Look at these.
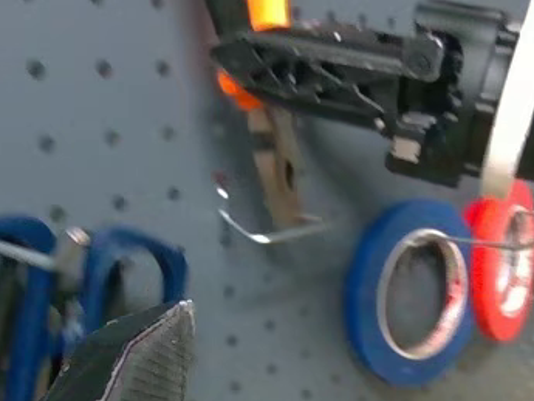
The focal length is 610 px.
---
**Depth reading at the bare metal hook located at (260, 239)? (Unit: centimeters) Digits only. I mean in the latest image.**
28.8

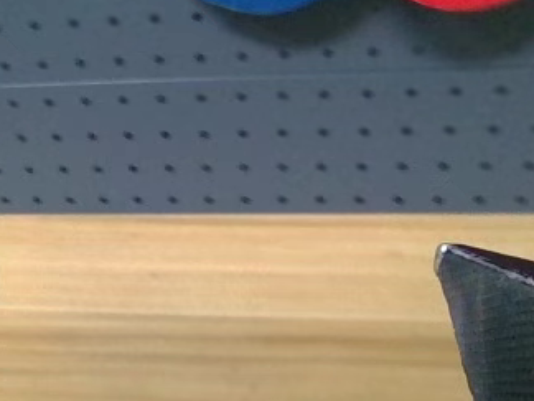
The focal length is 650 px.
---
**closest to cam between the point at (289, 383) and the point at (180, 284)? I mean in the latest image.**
point at (289, 383)

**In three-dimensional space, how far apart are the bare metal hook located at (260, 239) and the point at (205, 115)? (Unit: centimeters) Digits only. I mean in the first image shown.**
6.3

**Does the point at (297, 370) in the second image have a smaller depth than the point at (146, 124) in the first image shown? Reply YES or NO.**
NO

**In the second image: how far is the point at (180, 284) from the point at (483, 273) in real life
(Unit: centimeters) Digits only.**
29.7

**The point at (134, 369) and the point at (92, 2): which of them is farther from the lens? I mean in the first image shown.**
point at (92, 2)

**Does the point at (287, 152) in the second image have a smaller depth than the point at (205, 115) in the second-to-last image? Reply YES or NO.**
NO

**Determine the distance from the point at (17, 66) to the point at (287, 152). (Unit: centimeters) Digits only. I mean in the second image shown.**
18.1

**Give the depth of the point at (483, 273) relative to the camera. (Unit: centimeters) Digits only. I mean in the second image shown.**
9.6

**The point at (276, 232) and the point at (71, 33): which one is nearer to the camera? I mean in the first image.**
point at (71, 33)

